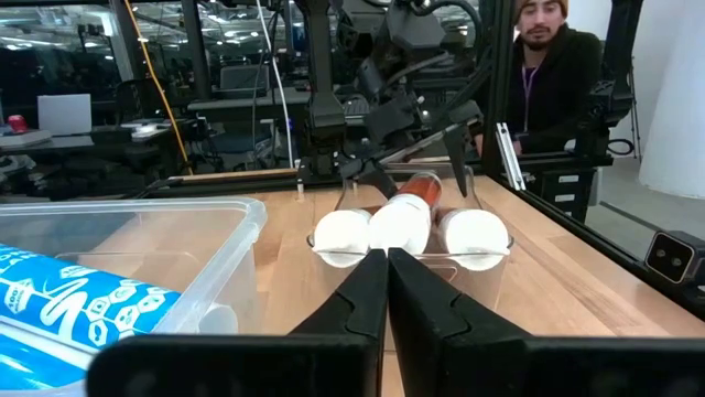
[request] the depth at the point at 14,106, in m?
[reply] 2.65 metres
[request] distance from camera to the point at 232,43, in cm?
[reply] 257 centimetres
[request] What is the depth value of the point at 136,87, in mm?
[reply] 2678 millimetres
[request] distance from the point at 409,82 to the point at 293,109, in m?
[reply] 0.89 metres
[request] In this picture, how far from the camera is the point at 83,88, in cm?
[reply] 290 centimetres
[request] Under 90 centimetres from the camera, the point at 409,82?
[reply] Yes
